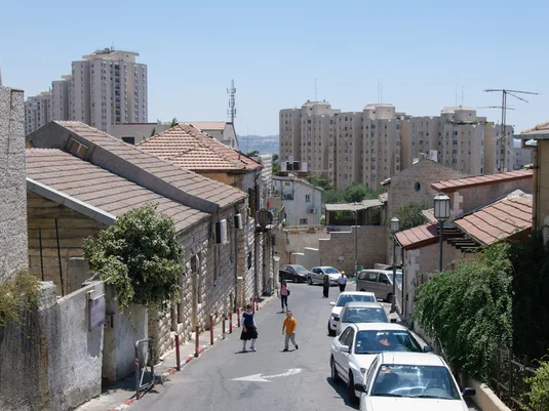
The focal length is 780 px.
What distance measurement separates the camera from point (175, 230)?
19190mm

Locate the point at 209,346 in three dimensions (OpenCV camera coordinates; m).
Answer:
(-1.89, 4.15, 22.86)

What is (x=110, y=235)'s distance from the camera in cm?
1613

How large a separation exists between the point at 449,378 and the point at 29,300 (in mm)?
6400

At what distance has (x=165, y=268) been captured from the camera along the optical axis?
16.3 m

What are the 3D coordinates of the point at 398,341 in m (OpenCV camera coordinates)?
(2.50, 2.75, 15.66)

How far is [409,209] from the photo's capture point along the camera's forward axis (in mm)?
60020

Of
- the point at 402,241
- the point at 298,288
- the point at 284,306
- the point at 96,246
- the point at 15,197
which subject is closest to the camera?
the point at 15,197

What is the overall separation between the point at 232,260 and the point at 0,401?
21.9m

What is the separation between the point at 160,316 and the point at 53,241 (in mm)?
3086

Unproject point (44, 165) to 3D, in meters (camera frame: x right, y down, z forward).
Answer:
(-5.72, -1.00, 19.45)

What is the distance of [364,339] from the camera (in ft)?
51.3

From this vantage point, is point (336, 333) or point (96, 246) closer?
point (96, 246)

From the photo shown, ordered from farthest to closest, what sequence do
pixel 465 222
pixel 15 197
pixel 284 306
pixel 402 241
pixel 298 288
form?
pixel 298 288 > pixel 284 306 > pixel 402 241 > pixel 465 222 > pixel 15 197

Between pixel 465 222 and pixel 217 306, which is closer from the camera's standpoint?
pixel 465 222

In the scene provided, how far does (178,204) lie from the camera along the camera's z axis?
24.0m

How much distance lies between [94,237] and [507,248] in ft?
29.4

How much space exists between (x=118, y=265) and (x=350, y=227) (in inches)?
2164

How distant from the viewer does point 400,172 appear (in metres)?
62.9

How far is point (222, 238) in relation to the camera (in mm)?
26248

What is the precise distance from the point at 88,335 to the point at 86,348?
246mm

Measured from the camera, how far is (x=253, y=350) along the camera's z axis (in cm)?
2175

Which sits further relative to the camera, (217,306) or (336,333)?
(217,306)
